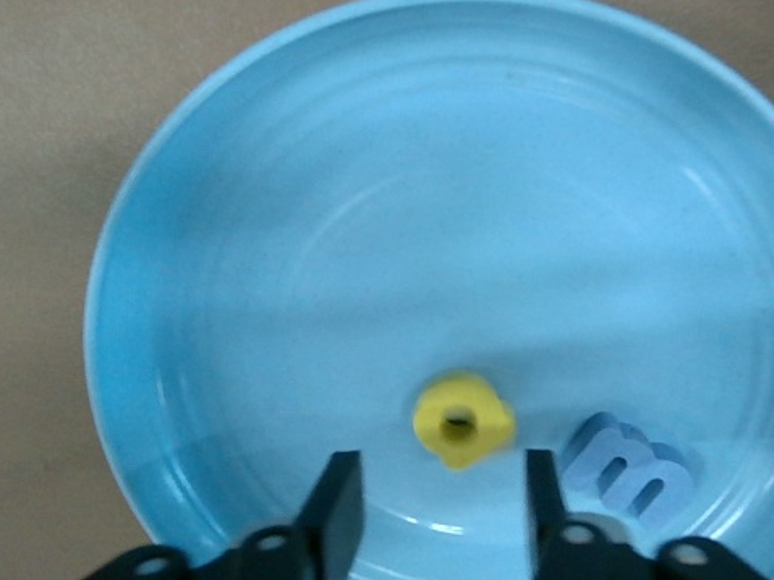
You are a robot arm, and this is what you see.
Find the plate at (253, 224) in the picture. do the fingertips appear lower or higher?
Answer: lower
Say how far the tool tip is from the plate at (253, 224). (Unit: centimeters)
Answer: 8.3
